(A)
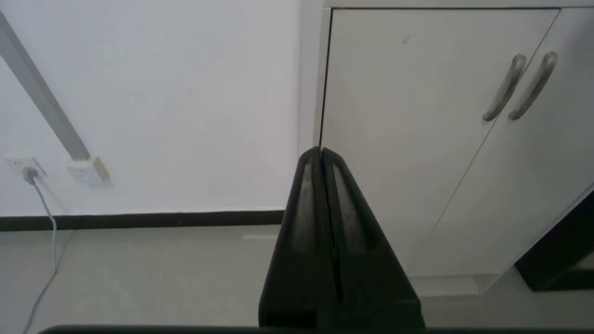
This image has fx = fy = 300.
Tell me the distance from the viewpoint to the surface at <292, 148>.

about 63.9 cm

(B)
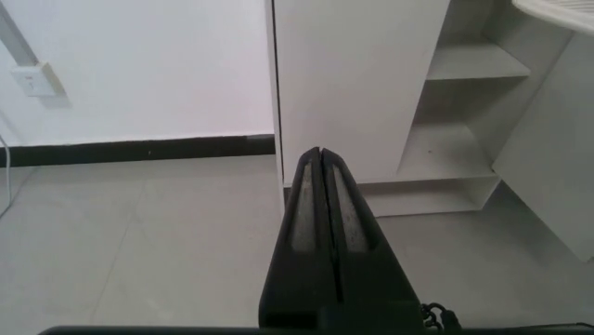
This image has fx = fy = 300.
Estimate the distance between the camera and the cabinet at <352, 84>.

about 40.4 cm

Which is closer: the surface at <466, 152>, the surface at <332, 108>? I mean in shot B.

the surface at <332, 108>

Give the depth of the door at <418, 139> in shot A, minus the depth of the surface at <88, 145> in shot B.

-32.1 cm

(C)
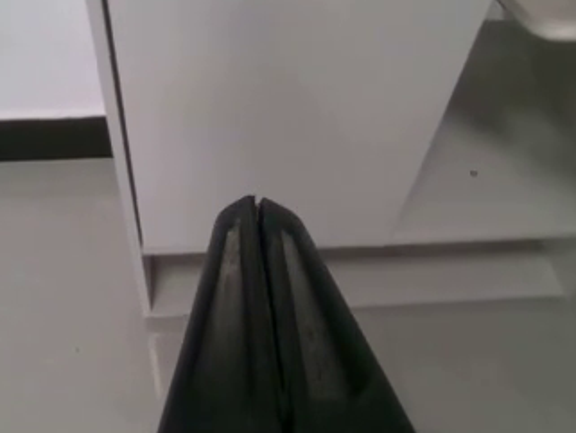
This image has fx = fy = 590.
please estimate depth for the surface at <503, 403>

about 53.5 cm

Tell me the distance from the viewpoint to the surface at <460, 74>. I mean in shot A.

about 30.3 cm

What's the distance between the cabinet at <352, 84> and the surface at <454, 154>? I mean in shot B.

about 29.3 cm

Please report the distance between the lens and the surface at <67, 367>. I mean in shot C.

about 49.0 cm

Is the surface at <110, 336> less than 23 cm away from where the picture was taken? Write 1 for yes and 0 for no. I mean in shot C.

0

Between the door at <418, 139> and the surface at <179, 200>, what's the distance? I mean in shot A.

about 57.6 cm

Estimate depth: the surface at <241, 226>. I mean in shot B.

about 60.1 cm

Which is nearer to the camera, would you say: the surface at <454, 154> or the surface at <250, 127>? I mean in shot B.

the surface at <454, 154>

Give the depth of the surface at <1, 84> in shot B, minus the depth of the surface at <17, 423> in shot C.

13.0 cm

